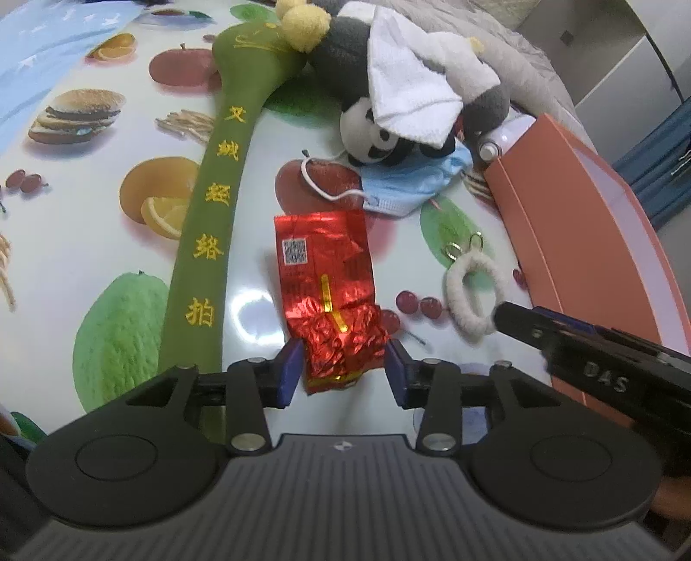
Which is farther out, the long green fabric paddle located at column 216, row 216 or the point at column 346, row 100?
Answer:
the point at column 346, row 100
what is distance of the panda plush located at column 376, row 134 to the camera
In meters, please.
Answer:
0.238 m
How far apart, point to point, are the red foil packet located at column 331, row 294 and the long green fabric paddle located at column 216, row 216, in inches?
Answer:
3.1 in
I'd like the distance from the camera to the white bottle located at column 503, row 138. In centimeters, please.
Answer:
35.5 cm
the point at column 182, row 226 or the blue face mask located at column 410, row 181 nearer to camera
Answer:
the point at column 182, row 226
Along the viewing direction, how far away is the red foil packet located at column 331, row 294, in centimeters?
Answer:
17.4 cm
